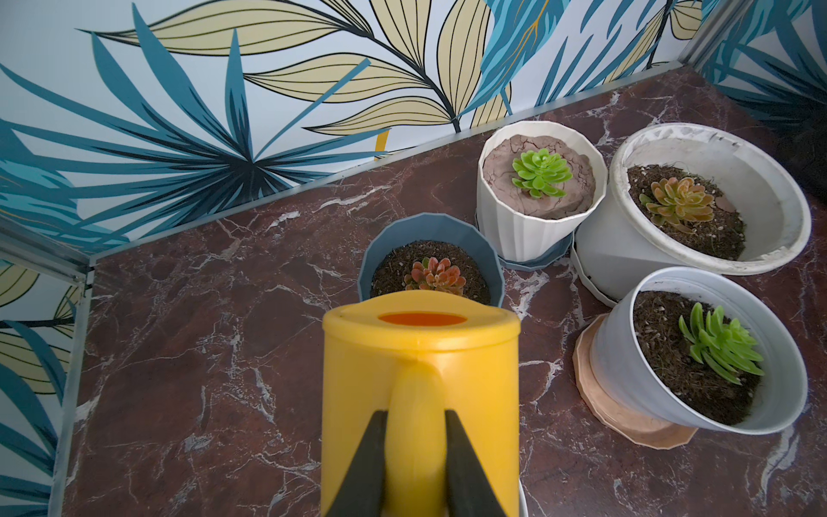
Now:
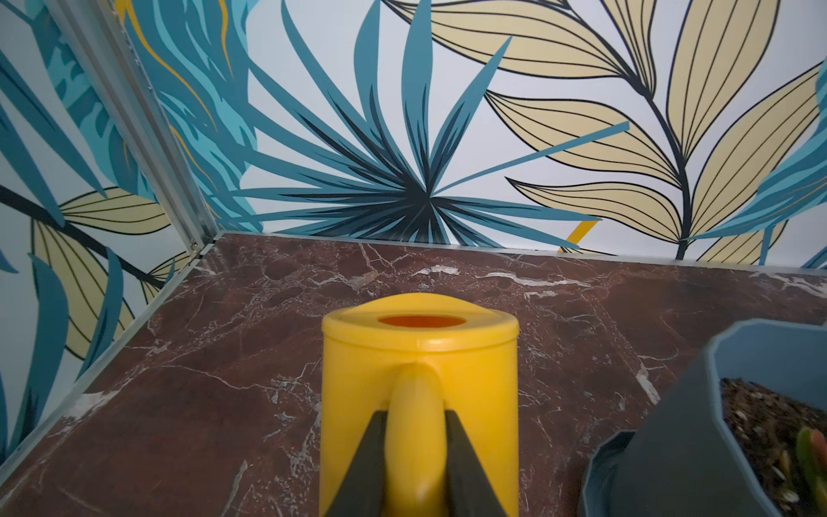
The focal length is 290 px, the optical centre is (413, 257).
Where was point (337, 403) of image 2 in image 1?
moved
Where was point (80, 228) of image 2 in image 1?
out of view
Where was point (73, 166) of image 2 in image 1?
out of view
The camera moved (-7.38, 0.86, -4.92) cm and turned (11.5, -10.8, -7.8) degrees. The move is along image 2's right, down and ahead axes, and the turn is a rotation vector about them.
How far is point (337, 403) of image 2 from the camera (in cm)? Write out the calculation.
Same point in image 1: it moved, so can't triangulate
Depth by eye ≈ 11.1 cm
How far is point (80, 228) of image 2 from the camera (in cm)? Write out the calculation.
Same point in image 1: out of view, so can't triangulate
Depth by eye ≈ 31.6 cm
